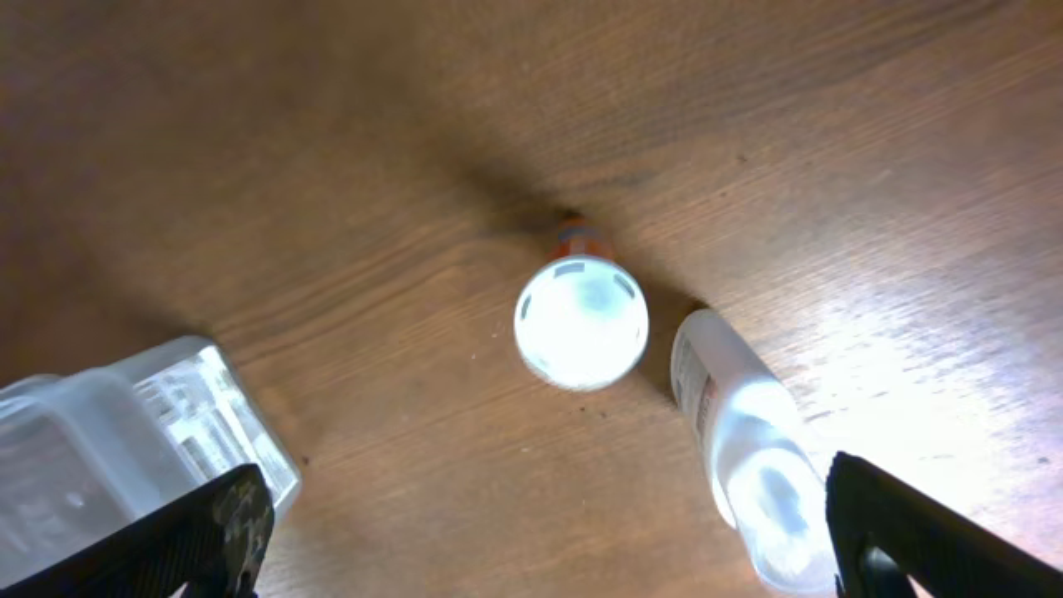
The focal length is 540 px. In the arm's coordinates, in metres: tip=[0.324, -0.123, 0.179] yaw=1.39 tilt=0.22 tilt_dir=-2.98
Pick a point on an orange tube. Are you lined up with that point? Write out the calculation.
Orange tube: at (580, 321)
Where the gripper would land: (541, 387)
Gap right in the image ≈ 0.010 m
Gap up in the image ≈ 0.018 m
Image right, in the arm's axes = (cos(yaw), sin(yaw)) = (cos(1.39), sin(1.39)) = (0.180, 0.984)
Image up, in the arm's axes = (-sin(yaw), cos(yaw)) = (-0.984, 0.180)
Move = gap right * image right + gap up * image up = 0.010 * (0.180, 0.984) + 0.018 * (-0.984, 0.180) = (-0.016, 0.013) m
New position = tip + move = (0.324, -0.123) + (-0.016, 0.013) = (0.308, -0.110) m
Length of the move = sqrt((-0.016)^2 + 0.013^2) = 0.021 m
Lined up (within 0.02 m)? 0.021 >= 0.02, so no
